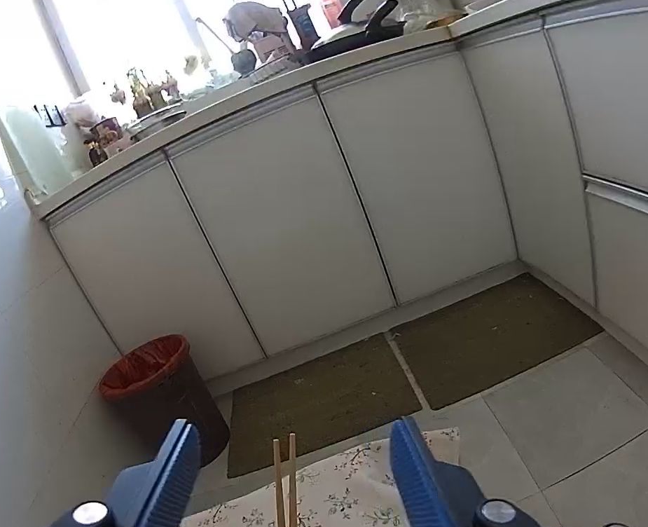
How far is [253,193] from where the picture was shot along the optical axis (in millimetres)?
1067

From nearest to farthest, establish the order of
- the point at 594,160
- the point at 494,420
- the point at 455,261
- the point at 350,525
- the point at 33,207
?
the point at 350,525
the point at 594,160
the point at 494,420
the point at 33,207
the point at 455,261

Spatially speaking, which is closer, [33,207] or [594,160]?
[594,160]

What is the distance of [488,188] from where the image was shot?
1131mm

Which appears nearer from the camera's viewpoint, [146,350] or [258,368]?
[146,350]

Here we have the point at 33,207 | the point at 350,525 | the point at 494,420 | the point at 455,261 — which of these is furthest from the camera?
the point at 455,261

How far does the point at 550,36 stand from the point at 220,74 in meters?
1.230

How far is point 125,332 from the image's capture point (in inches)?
44.90

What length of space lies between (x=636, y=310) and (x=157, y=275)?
3.752 feet

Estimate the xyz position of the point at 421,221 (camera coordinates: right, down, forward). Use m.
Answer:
(0.262, -0.117, 1.144)

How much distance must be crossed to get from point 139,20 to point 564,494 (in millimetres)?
2003

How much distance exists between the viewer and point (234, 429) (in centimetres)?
109.8

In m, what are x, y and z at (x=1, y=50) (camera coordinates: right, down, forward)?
(-1.008, -0.742, 0.984)

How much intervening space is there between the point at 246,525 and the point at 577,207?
856 millimetres

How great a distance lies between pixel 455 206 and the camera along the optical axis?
1.138m

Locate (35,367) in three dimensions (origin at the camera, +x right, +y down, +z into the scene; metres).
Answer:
(-0.627, 0.208, 0.768)

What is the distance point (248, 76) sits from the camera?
1484 mm

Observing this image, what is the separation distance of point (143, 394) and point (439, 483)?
935 millimetres

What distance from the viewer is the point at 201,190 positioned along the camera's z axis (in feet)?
3.436

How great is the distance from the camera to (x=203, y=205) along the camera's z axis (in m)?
1.060

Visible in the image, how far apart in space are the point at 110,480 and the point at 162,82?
139.4 cm

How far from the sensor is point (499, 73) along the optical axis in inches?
34.74

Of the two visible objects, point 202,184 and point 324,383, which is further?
point 324,383
